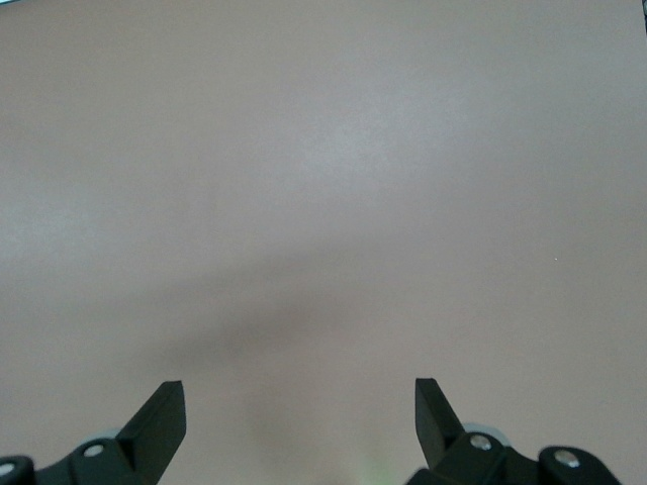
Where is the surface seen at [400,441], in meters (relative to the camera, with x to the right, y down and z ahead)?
(0.133, 0.351, 0.693)

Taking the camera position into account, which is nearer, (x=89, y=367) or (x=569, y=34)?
(x=569, y=34)

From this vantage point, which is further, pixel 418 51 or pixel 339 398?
pixel 339 398

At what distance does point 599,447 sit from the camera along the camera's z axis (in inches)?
27.42

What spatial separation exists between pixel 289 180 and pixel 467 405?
19.55 inches

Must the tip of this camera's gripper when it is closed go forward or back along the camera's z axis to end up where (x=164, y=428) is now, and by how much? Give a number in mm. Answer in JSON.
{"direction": "back", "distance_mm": 32}

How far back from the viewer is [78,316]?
0.66 metres

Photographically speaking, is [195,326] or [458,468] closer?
[458,468]

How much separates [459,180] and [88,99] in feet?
1.97

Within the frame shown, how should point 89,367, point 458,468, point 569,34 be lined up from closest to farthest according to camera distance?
1. point 458,468
2. point 569,34
3. point 89,367

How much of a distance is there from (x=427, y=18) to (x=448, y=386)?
60.1 centimetres

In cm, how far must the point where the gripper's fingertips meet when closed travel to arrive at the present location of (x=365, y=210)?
48.9

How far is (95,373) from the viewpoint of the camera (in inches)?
26.36

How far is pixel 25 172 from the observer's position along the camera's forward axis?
622mm

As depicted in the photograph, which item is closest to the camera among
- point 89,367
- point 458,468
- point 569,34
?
point 458,468

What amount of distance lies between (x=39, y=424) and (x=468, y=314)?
2.526 ft

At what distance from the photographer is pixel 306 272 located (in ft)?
2.12

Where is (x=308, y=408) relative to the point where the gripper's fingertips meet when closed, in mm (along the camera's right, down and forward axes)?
(-19, 229, 519)

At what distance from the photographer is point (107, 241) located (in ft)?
2.10

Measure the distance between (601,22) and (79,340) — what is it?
3.223ft

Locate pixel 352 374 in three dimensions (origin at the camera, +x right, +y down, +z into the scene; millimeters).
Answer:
(45, 225, 674)

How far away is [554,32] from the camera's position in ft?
1.96

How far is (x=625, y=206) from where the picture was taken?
635 millimetres

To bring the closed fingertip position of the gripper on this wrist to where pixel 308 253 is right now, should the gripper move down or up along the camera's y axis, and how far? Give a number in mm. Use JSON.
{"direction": "up", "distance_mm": 45}

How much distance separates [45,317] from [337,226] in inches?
20.27

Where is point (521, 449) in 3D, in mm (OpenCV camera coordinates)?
(350, 369, 696)

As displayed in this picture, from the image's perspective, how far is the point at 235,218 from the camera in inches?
24.99
